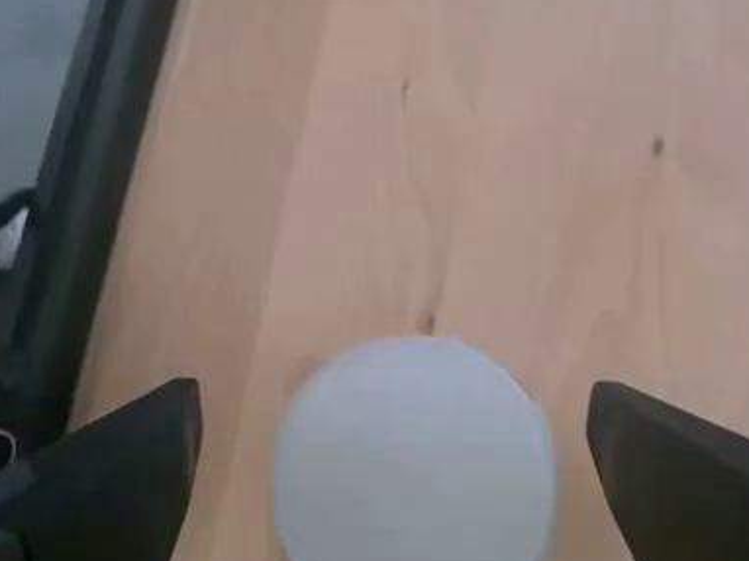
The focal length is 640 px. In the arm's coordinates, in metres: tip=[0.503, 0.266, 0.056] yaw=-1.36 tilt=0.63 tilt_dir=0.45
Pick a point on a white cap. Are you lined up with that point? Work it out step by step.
White cap: at (418, 481)
Where the gripper would land if lowered straight down: (397, 418)
Offset right in the image ~ 0.003 m
Offset up in the image ~ -0.011 m
Image right, in the arm's axes = (cos(yaw), sin(yaw)) = (cos(-1.36), sin(-1.36)) = (0.209, -0.978)
Image up, in the arm's axes = (-sin(yaw), cos(yaw)) = (0.978, 0.209)
Move = offset right * image right + offset up * image up = 0.003 * (0.209, -0.978) + (-0.011) * (0.978, 0.209) = (-0.010, -0.005) m
Goal = tip + move = (0.503, 0.266) + (-0.010, -0.005) = (0.493, 0.261) m
Length of the move = sqrt((-0.010)**2 + (-0.005)**2) = 0.011 m
Lined up (within 0.02 m)? 0.011 < 0.02, so yes
